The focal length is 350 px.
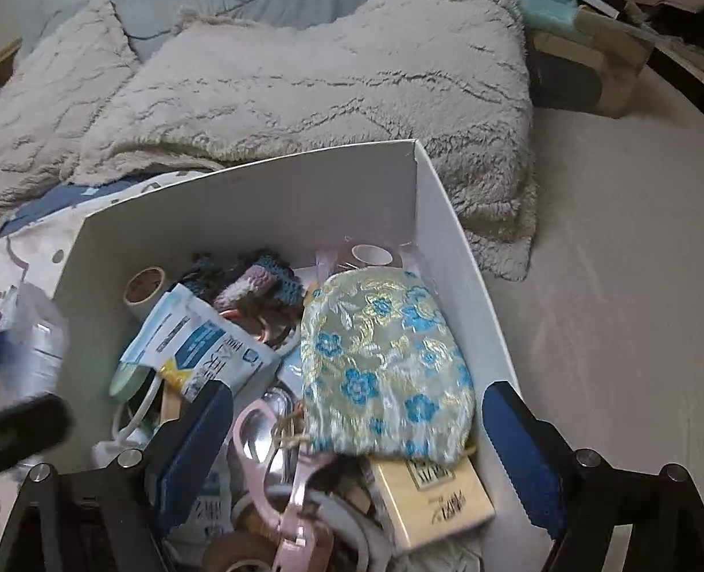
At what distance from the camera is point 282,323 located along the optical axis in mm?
250

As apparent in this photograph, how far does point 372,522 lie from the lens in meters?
0.166

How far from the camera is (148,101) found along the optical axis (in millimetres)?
393

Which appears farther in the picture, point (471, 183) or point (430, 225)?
point (471, 183)

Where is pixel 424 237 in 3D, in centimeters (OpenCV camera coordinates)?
(5.1, -3.4, 24.1)

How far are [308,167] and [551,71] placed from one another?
0.458 meters

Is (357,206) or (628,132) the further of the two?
(628,132)

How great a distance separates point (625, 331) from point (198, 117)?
50.0 cm

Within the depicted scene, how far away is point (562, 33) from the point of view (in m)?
0.348

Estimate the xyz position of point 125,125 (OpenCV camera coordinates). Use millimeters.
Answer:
(-321, -226, 388)

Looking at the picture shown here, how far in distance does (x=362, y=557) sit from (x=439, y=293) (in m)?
0.167

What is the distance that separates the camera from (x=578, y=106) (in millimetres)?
455

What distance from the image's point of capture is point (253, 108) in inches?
13.20

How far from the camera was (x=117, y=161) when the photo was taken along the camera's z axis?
1.295ft

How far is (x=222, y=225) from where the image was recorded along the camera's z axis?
0.254 meters

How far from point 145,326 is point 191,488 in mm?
167

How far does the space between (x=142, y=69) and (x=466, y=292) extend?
678 mm

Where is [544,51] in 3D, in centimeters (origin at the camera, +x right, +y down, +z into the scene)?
(28.2, -34.8, 38.1)

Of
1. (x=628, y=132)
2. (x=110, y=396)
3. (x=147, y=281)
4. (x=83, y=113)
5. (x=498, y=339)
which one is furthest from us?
(x=83, y=113)

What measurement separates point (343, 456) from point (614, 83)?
670 mm

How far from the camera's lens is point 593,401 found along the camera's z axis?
0.744ft

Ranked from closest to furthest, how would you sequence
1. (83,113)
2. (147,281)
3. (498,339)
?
(498,339), (147,281), (83,113)

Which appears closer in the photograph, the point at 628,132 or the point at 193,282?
the point at 193,282
